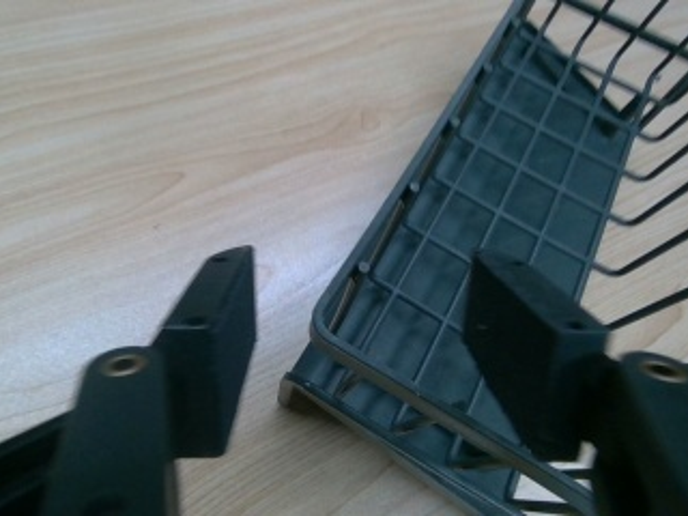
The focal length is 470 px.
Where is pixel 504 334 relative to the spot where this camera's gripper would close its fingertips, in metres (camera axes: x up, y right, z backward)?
(-0.006, 0.026, 0.027)

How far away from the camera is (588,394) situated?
0.07 meters

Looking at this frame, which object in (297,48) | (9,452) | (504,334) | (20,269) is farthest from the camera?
(297,48)

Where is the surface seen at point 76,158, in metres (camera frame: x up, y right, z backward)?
(0.048, -0.129, -0.217)

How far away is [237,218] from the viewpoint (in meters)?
0.22

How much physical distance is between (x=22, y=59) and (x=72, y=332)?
0.16 m

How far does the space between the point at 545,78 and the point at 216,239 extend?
7.69 inches

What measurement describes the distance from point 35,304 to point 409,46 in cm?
25.1

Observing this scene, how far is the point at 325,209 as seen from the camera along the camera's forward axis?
230 millimetres

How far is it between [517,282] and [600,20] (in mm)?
213

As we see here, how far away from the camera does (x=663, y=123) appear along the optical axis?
0.980ft

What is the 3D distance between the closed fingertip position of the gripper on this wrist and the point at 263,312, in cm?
9.7

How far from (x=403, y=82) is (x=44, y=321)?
0.737ft

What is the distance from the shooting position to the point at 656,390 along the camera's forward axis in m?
0.06

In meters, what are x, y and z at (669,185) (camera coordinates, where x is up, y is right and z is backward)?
(0.041, 0.186, -0.277)

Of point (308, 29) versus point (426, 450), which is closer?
point (426, 450)

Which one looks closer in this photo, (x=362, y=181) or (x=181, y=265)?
(x=181, y=265)

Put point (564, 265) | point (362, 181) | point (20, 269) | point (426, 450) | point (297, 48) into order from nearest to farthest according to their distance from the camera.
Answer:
point (426, 450) < point (20, 269) < point (564, 265) < point (362, 181) < point (297, 48)

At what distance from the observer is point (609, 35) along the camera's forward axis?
327 mm

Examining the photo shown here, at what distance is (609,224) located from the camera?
25.7 centimetres

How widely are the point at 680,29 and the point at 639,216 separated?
18.6 cm

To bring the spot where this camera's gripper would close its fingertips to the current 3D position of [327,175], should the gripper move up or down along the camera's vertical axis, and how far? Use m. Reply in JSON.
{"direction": "up", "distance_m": 0.050}

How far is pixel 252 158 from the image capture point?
0.24 meters

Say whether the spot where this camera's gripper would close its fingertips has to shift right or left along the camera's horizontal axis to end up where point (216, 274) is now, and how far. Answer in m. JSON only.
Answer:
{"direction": "left", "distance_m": 0.028}

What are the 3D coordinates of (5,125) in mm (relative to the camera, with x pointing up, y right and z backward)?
(65, -166, -218)

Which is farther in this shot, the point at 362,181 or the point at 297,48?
the point at 297,48

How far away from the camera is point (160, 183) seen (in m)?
0.22
